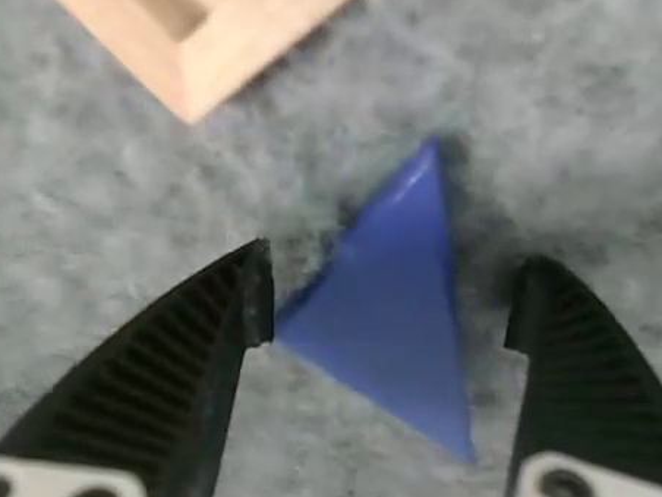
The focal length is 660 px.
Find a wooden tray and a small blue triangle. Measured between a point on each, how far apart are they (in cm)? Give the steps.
Wooden tray: at (194, 27), depth ≈ 9.6 cm
Small blue triangle: at (406, 320), depth ≈ 11.8 cm
Offset in the image plane ≈ 5.9 cm
Depth offset = 11.8 - 9.6 = 2.2 cm
Straight-line distance = √(offset in the image plane² + depth offset²) = √(5.9² + 2.2²) = 6.3 cm
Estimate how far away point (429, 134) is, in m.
0.10
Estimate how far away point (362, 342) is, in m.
0.12
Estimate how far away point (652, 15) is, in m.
0.09
